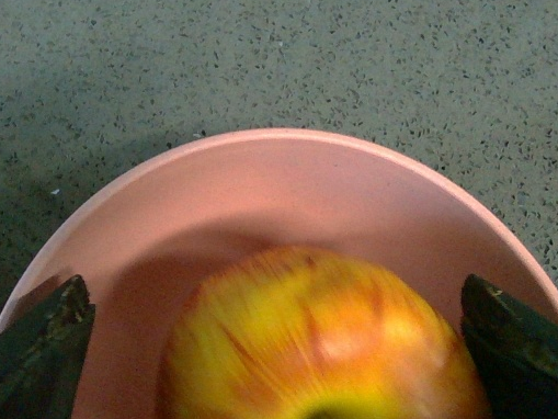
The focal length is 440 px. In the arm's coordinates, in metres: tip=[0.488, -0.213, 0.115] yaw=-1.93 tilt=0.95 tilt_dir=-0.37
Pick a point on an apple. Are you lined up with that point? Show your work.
Apple: at (302, 347)
Going straight down, the gripper lands at: (266, 281)
Offset right in the image ≈ 0.004 m
Offset up in the image ≈ -0.016 m
Image right, in the arm's axes = (cos(yaw), sin(yaw)) = (cos(-1.93), sin(-1.93)) = (-0.352, -0.936)
Image up, in the arm's axes = (-sin(yaw), cos(yaw)) = (0.936, -0.352)
Move = offset right · image right + offset up · image up = 0.004 · (-0.352, -0.936) + (-0.016) · (0.936, -0.352) = (-0.016, 0.002) m
Target = tip + move = (0.488, -0.213) + (-0.016, 0.002) = (0.472, -0.211) m
Length of the move = √((-0.016)² + 0.002²) = 0.016 m
Lined up (within 0.02 m)? 0.016 < 0.02, so yes
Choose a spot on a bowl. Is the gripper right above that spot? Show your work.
Bowl: at (221, 199)
Going straight down, the gripper lands at: (266, 281)
Offset right in the image ≈ -0.010 m
Offset up in the image ≈ 0.025 m
Image right, in the arm's axes = (cos(yaw), sin(yaw)) = (cos(-1.93), sin(-1.93)) = (-0.352, -0.936)
Image up, in the arm's axes = (-sin(yaw), cos(yaw)) = (0.936, -0.352)
Move = offset right · image right + offset up · image up = -0.010 · (-0.352, -0.936) + 0.025 · (0.936, -0.352) = (0.027, 0.001) m
Target = tip + move = (0.488, -0.213) + (0.027, 0.001) = (0.515, -0.212) m
Length of the move = √(0.027² + 0.001²) = 0.027 m
Lined up (within 0.02 m)? 0.027 ≥ 0.02, so no
